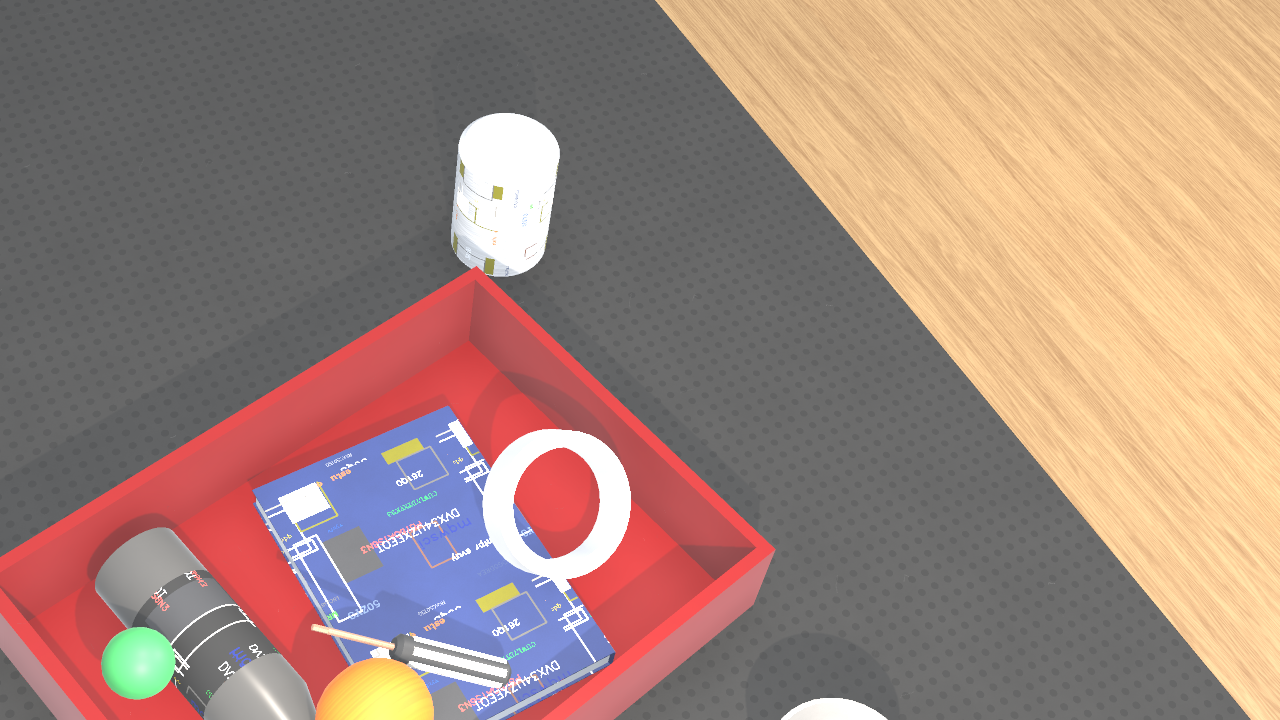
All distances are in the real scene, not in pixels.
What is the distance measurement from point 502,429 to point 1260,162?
70.04 inches

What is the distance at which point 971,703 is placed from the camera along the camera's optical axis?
46.53 inches

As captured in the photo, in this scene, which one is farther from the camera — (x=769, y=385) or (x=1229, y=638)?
(x=1229, y=638)

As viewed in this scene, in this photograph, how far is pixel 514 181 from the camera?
1.26m

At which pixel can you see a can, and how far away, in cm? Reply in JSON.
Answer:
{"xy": [503, 193], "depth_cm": 126.3}

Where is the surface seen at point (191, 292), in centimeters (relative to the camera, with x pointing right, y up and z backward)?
(-33.2, 5.0, -129.3)

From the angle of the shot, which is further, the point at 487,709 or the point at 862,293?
the point at 862,293

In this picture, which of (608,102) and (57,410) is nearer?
(57,410)

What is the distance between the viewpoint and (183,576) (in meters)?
1.09

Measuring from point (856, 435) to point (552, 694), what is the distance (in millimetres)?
317

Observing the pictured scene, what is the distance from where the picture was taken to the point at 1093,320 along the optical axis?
2.42 metres

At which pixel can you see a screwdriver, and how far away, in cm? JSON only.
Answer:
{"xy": [437, 657], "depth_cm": 106.7}

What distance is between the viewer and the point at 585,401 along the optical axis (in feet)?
3.98

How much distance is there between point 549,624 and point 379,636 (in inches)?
4.36

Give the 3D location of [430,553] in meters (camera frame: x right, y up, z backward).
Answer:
(-0.140, -0.129, -1.167)

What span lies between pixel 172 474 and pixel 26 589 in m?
0.11

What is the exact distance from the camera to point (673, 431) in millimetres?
1280

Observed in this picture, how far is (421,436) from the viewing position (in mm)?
1222

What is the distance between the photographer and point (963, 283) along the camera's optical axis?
95.35 inches
